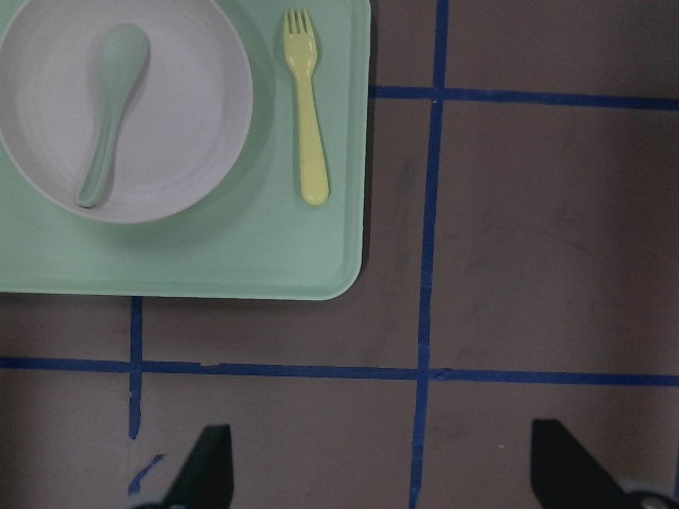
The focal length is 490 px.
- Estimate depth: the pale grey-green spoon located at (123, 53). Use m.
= 0.390
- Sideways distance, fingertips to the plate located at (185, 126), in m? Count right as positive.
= -0.142
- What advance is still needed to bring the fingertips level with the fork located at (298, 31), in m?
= 0.257
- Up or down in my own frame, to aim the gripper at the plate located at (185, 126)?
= up
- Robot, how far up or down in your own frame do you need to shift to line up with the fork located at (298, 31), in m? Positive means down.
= -0.212
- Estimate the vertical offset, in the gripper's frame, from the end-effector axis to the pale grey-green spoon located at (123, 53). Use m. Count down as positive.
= -0.193
